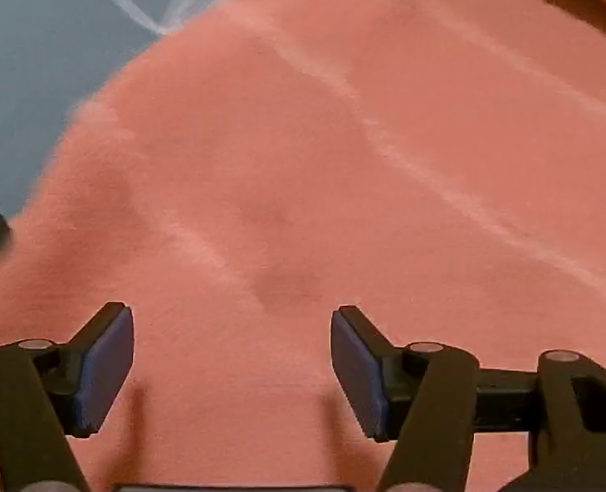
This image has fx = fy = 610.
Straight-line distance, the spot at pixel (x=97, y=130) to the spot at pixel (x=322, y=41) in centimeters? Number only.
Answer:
10.6
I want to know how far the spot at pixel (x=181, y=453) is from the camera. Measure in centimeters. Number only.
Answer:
17.9
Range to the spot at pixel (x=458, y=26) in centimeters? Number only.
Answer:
27.7
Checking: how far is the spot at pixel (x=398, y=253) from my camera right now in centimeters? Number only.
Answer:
21.5
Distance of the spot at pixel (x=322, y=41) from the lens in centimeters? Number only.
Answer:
26.3
